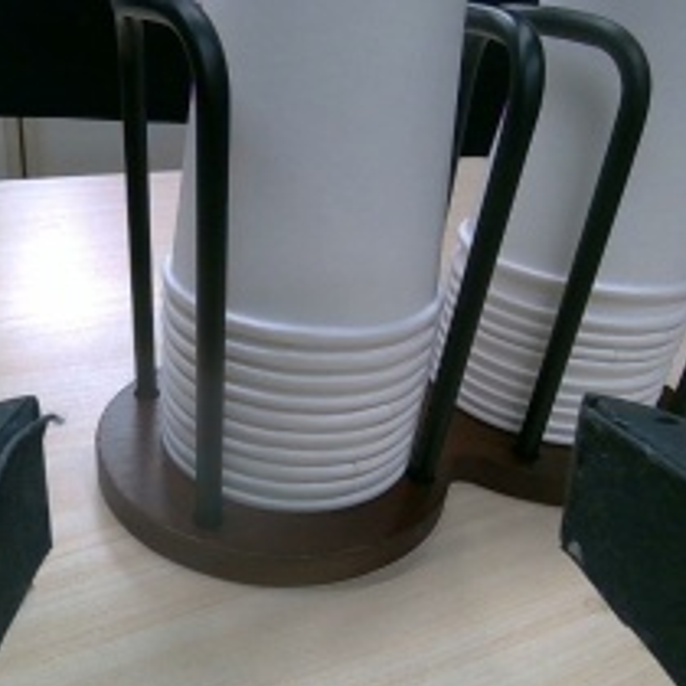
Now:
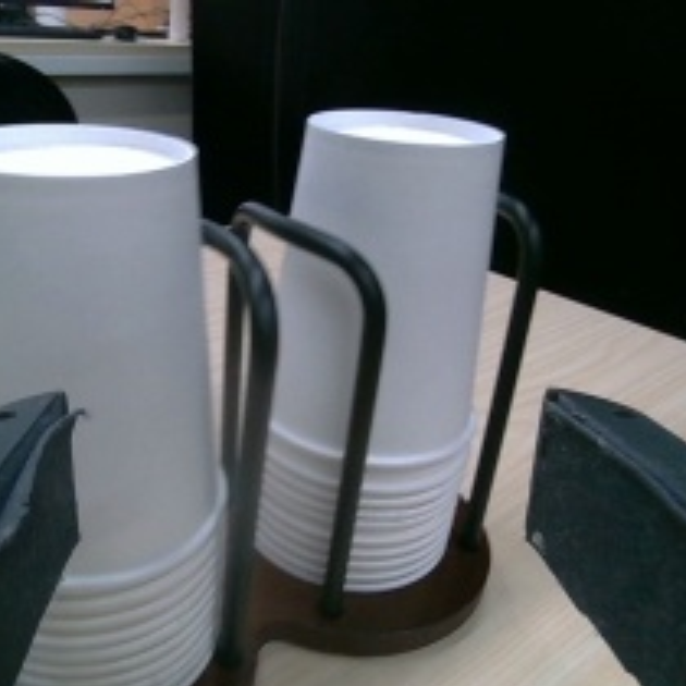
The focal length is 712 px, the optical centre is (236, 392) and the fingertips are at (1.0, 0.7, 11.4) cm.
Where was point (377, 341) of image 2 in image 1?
[634, 132]
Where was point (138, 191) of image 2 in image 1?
out of view
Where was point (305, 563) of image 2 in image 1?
[501, 407]
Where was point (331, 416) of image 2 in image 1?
[556, 241]
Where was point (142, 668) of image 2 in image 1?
[343, 449]
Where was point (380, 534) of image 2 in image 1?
[593, 376]
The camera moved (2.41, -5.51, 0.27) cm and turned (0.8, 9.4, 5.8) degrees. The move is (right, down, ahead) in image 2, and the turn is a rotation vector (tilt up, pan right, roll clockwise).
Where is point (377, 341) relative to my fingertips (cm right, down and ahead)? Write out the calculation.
In image 1: (634, 132)
Lens distortion: small
With the camera's turn undone = (634, 132) rotated by (-0.8, -9.4, -5.8) degrees = (466, 130)
Parallax in y = 130 − 341 = -211 px
Pixels from centre = 130 − 392 = -262 px
Depth = (focal length × move down − pixels from centre × move ahead) / parallax = (712 × (-5.51) − (-262) × 0.27) / (-211) = (-3923.12 − (-70.74)) / (-211) = -3852.38 / (-211) = 18.3 cm
Right of the camera = (x − centre x) × depth / focal length = (377 − 236) × 18.3 / 712 = 3.6 cm
Down from the camera = (y − centre y) × depth / focal length = (341 − 392) × 18.3 / 712 = -1.3 cm
Offset = (right, down, depth) − fingertips = (3.6, -1.3, 18.3) − (1.0, 0.7, 11.4) = (2.6, -2.0, 6.9) cm
Would the fingertips close on that exact spot? no
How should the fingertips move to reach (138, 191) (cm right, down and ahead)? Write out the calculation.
In image 1: out of view, so can't triangulate
Depth by eye ≈ 13.3 cm
Right of the camera = (x − centre x) × depth / focal length = (138 − 236) × 13.3 / 712 = -1.8 cm
Down from the camera = (y − centre y) × depth / focal length = (191 − 392) × 13.3 / 712 = -3.8 cm
Offset = (right, down, depth) − fingertips = (-1.8, -3.8, 13.3) − (1.0, 0.7, 11.4) = (-2.8, -4.5, 1.9) cm
Would the fingertips close on that exact spot? no
